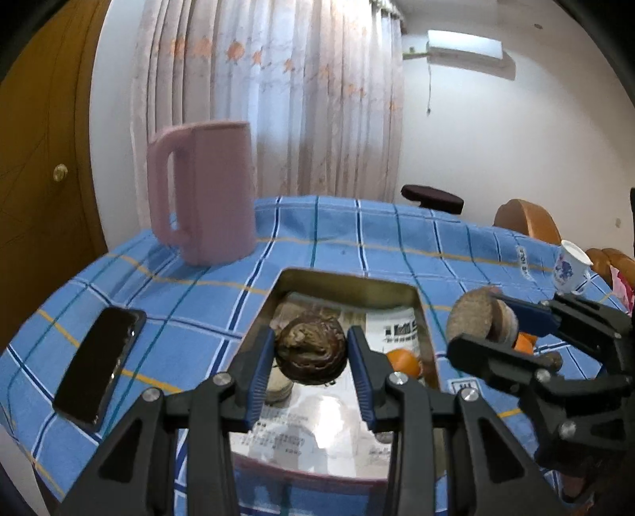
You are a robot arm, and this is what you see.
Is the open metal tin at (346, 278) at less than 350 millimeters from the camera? yes
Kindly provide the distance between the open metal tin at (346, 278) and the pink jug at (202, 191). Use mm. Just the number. 225
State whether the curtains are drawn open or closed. Drawn closed
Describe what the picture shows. Black gripper jaws reach over a table with a blue plaid cloth, where a dark wrinkled round object is seen above a paper-lined metal tray, with a pink jug and a phone nearby.
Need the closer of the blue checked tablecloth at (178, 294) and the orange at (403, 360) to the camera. orange
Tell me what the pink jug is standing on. The pink jug is standing on the table covered with a blue plaid cloth.
